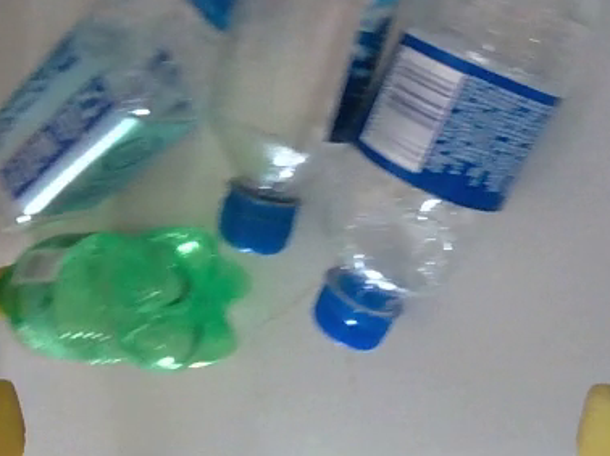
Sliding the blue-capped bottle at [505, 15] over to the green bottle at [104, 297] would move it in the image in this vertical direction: down.
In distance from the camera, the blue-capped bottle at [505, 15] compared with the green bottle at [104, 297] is closer.
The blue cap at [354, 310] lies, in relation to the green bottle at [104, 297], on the right side of it in the image.
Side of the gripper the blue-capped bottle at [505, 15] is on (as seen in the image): right
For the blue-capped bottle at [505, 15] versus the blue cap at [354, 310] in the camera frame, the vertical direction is up.
